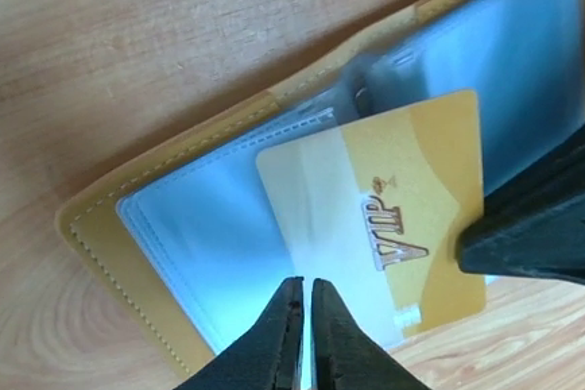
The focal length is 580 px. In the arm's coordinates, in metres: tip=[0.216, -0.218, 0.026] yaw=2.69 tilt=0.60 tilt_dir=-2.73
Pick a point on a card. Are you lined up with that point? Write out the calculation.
Card: pixel (374, 182)
Going straight down, the gripper lands at: (286, 266)
Gap right in the image ≈ 0.021 m
Gap up in the image ≈ 0.025 m
Image right, in the arm's axes = (cos(yaw), sin(yaw)) = (cos(2.69), sin(2.69)) = (-0.900, 0.436)
Image up, in the arm's axes = (-sin(yaw), cos(yaw)) = (-0.436, -0.900)
Move = gap right × image right + gap up × image up = 0.021 × (-0.900, 0.436) + 0.025 × (-0.436, -0.900) = (-0.030, -0.013) m
Target = tip + move = (0.216, -0.218) + (-0.030, -0.013) = (0.186, -0.231) m
Distance to move = √((-0.030)² + (-0.013)²) = 0.033 m
Lined up (within 0.02 m)? 0.033 ≥ 0.02, so no
